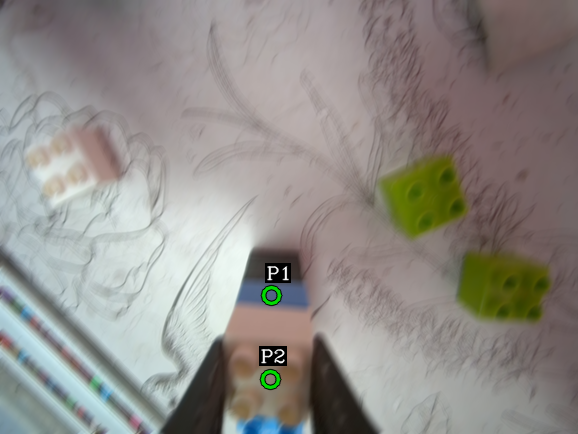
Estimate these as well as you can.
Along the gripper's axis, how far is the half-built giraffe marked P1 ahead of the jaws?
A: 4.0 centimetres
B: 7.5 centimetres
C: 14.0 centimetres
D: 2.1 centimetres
D
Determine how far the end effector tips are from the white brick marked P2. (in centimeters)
1.1 centimetres
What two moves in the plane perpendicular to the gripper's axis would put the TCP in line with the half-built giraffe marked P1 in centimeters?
Right: 0.1 centimetres; up: 0.6 centimetres
